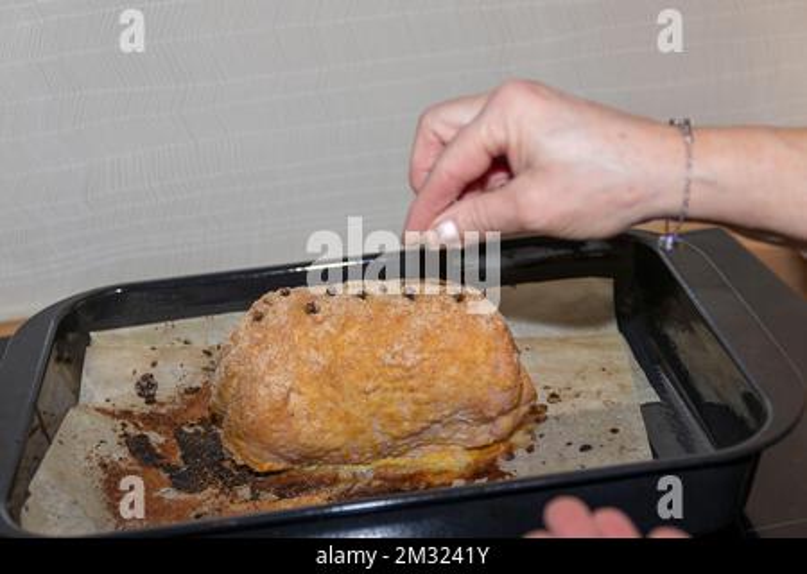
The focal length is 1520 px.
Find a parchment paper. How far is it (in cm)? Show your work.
Position in the image: (183, 359)
Opposite edges: (60, 429), (635, 365)
Span in the image = sqrt((635 - 60)^2 + (429 - 365)^2) = 579 px
True span: about 30.9 cm
Depth = focal length * true span / span in the image = 1520 * 30.9 / 579 = 81.1 cm
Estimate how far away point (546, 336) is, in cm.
84.9
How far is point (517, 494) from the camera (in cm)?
66.0
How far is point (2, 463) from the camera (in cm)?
69.6
